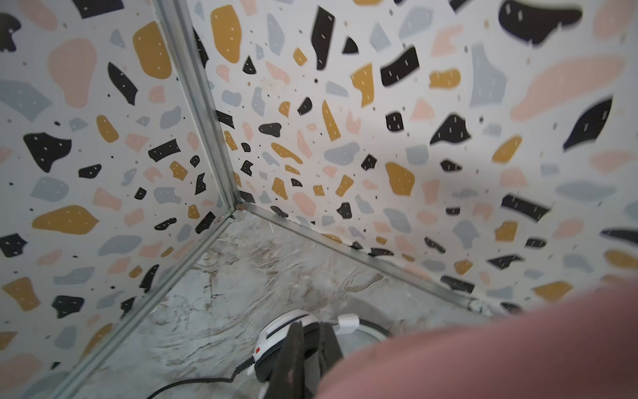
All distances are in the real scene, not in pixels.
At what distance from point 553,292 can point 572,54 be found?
32.8 centimetres

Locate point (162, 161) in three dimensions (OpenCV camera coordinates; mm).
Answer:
(-271, -81, 398)

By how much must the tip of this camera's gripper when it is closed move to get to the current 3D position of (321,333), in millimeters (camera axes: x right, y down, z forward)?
(3, -7, -10)

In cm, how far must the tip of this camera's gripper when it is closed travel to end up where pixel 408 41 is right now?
28.5

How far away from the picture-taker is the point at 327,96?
12.52 inches

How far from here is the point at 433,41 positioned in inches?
9.17

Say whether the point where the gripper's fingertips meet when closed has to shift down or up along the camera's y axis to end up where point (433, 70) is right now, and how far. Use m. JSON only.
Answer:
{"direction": "up", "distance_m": 0.196}

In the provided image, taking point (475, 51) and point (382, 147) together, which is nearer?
point (475, 51)

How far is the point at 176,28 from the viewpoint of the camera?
1.072 ft

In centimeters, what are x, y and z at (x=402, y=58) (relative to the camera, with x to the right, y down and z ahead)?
(10.0, -16.1, 25.3)

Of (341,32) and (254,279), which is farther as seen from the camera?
(254,279)

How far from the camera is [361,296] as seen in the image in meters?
0.414

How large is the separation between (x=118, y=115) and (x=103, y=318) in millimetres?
325

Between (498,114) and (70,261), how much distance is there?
588 mm

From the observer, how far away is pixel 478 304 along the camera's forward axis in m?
0.423

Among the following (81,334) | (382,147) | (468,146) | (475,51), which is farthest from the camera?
(81,334)

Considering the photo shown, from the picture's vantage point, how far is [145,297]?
44.2cm

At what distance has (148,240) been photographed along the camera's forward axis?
1.387 ft

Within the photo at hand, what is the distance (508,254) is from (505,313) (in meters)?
0.144

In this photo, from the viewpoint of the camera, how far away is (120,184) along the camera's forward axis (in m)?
0.350

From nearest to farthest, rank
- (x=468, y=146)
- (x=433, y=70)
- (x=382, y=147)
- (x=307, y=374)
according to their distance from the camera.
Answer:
1. (x=307, y=374)
2. (x=433, y=70)
3. (x=468, y=146)
4. (x=382, y=147)

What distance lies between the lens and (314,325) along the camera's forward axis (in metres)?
0.296

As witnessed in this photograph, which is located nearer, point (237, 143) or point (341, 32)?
point (341, 32)

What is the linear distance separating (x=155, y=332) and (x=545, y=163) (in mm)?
586

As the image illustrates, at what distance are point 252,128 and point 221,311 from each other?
310mm

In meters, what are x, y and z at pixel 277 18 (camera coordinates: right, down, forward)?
(-0.046, -0.225, 0.281)

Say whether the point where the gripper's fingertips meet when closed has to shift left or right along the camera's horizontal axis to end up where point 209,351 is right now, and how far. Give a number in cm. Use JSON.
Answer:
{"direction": "left", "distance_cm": 16.4}
